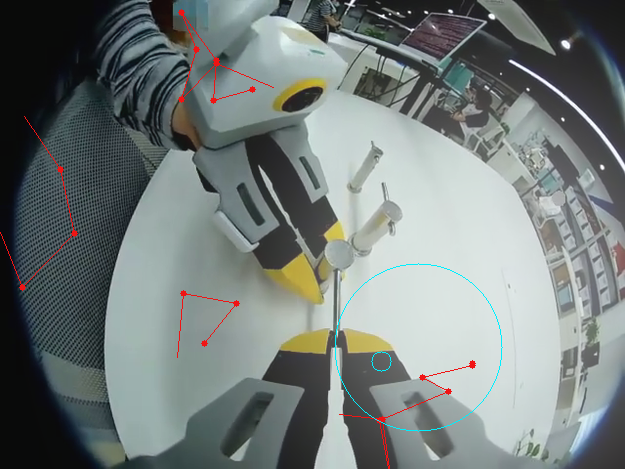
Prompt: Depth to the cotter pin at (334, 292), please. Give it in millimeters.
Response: 124 millimeters.

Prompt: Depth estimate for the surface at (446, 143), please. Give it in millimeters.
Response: 483 millimeters.

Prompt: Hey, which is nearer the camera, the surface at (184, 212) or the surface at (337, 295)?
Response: The surface at (337, 295).

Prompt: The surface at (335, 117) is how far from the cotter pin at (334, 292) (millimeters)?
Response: 329 millimeters.

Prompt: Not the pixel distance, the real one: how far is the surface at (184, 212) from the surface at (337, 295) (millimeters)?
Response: 164 millimeters.

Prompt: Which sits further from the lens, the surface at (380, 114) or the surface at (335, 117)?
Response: The surface at (380, 114).

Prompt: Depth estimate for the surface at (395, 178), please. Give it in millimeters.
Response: 291 millimeters.

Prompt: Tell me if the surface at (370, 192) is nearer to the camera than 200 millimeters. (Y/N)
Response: N.

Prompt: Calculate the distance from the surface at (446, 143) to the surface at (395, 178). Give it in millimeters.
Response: 365 millimeters.

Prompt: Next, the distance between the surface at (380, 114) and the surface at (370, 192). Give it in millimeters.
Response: 285 millimeters.

